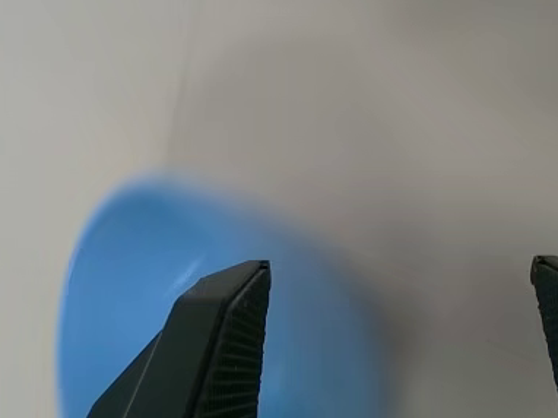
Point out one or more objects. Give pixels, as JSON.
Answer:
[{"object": "blue bowl", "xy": [301, 393]}]

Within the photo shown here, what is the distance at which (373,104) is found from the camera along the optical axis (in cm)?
18.3

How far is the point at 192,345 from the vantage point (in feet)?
0.23

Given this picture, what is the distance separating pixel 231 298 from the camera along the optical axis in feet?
0.26

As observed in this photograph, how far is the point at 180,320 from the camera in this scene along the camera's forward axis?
0.07m

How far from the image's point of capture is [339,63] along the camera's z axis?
0.20 metres
